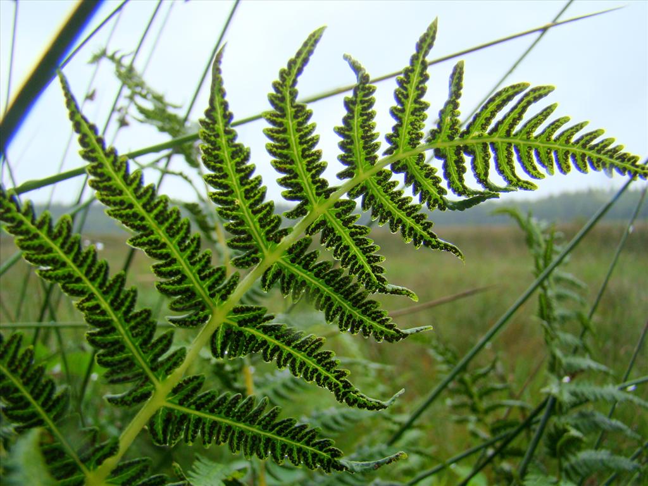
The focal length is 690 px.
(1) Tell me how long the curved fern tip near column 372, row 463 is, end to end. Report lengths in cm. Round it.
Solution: 1 centimetre.
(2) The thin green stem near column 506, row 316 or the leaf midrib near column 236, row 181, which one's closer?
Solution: The leaf midrib.
